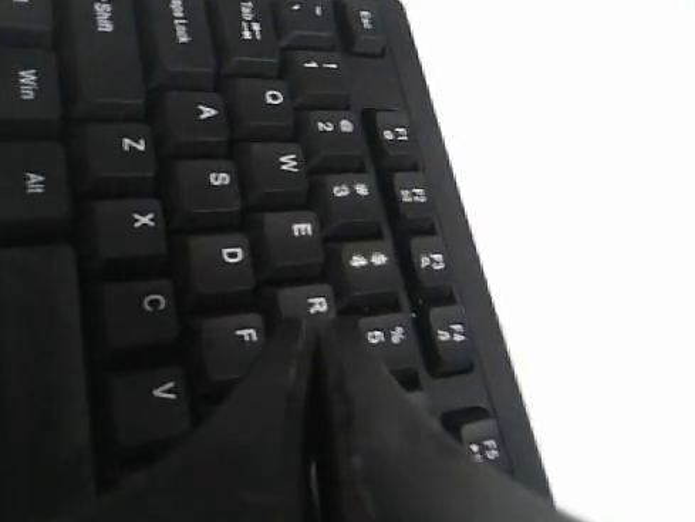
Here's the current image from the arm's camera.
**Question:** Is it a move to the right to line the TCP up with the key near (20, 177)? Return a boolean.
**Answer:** false

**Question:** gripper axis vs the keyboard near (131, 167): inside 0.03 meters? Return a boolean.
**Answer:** false

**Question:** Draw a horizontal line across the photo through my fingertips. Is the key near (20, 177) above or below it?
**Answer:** above

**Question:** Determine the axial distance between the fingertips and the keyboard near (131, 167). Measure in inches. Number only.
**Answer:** 2.0

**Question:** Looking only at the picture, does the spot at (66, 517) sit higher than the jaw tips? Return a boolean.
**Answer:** false

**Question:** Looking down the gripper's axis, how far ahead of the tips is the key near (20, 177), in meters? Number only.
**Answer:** 0.040

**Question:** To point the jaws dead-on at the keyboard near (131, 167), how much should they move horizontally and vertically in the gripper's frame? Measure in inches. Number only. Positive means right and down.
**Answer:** -1.6, -1.1

